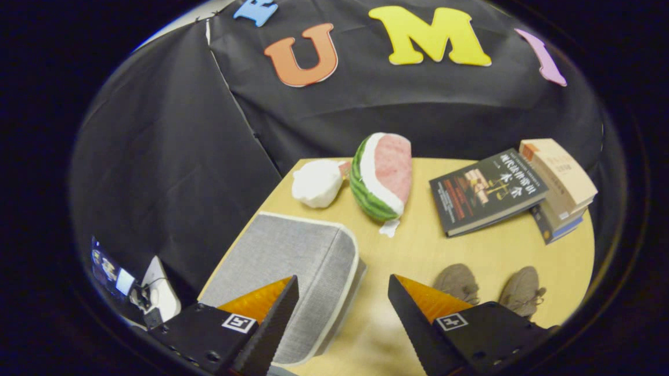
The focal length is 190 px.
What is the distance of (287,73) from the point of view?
645mm

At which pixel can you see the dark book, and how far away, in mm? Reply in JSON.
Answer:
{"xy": [487, 191], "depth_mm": 303}

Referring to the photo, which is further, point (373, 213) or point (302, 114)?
point (302, 114)

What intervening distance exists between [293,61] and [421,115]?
0.573 m

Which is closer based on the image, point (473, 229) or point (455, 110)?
point (473, 229)

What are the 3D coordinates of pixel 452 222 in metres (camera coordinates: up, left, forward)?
(-0.079, -0.239, 0.320)

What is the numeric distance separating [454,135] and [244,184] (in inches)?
41.99

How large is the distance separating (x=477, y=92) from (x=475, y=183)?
1.287ft

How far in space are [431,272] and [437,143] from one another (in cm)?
54.1

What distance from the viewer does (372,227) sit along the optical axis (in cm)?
43.3

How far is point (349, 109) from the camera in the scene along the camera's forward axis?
0.680 meters

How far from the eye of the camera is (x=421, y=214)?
1.352 feet

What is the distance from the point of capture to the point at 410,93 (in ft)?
1.731

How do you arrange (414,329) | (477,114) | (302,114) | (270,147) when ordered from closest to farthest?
(414,329) → (477,114) → (302,114) → (270,147)

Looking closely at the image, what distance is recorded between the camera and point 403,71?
18.80 inches

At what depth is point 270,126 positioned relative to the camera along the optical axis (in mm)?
909

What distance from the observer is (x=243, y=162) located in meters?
0.963

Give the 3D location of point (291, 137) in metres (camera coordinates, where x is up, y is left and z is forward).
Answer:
(0.295, 0.224, 0.914)
